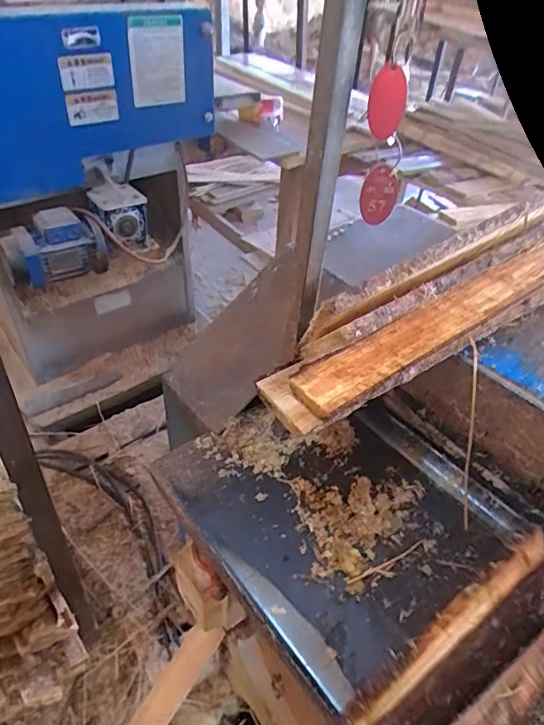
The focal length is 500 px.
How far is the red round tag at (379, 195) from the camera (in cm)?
39.8
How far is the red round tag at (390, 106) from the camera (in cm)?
34.9
